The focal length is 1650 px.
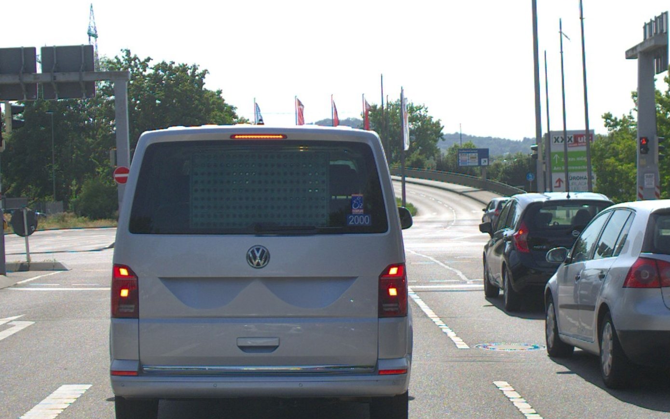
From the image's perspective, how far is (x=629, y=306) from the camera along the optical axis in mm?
12586

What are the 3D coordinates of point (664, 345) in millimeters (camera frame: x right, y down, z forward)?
(2464, 1008, 12349)

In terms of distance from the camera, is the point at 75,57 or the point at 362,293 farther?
the point at 75,57

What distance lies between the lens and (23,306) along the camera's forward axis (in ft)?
73.0

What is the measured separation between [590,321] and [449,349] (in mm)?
2442

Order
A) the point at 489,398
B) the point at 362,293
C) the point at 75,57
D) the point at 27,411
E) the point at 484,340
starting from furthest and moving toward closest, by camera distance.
the point at 75,57
the point at 484,340
the point at 489,398
the point at 27,411
the point at 362,293

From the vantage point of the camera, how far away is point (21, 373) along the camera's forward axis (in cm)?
1425

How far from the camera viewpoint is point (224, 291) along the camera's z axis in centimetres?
957

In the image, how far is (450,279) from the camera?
27.8 meters

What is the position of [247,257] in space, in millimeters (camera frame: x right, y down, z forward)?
(-520, 282, 9791)

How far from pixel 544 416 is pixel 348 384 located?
2.17m

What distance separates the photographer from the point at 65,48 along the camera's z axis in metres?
56.8

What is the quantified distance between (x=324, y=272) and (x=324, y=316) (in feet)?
0.86

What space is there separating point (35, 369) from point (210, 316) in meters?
5.17

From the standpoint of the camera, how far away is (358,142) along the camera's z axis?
393 inches

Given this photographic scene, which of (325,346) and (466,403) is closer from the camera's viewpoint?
(325,346)

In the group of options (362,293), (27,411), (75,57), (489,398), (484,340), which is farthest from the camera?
(75,57)

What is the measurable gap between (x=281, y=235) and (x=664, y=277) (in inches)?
150

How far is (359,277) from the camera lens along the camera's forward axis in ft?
32.2

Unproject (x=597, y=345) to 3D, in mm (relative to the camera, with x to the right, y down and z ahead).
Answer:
(2210, 1138, 13868)

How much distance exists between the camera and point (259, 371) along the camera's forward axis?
9894mm

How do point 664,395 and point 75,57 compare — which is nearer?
point 664,395

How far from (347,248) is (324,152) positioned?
23.3 inches
